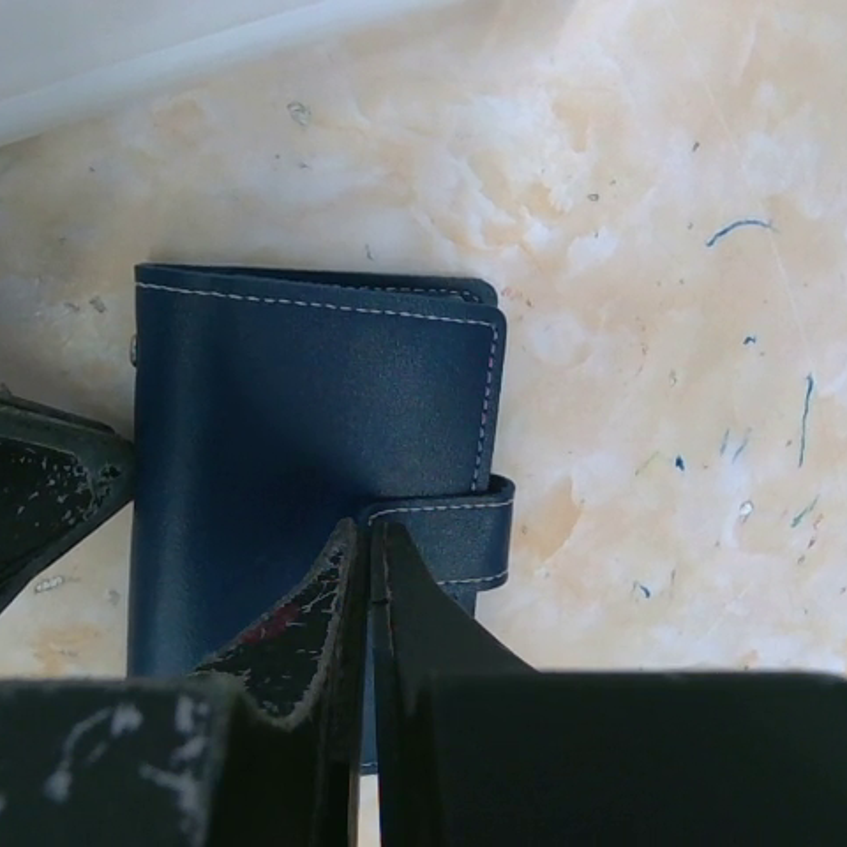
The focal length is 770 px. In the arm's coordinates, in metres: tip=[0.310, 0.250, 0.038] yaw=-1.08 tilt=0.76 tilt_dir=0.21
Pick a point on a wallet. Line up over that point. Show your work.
Wallet: at (318, 387)
Spot straight below the gripper: (349, 506)
Gap right in the image: about -0.010 m
Gap up in the image: about 0.028 m
Image right, in the arm's axes = (cos(yaw), sin(yaw)) = (cos(-1.08), sin(-1.08)) = (0.471, -0.882)
Image up, in the arm's axes = (-sin(yaw), cos(yaw)) = (0.882, 0.471)
Move = gap right * image right + gap up * image up = -0.010 * (0.471, -0.882) + 0.028 * (0.882, 0.471) = (0.020, 0.022) m
New position = tip + move = (0.310, 0.250) + (0.020, 0.022) = (0.330, 0.272) m
Distance to move = sqrt(0.020^2 + 0.022^2) = 0.030 m
Lined up before moving (within 0.02 m)? 0.030 >= 0.02, so no
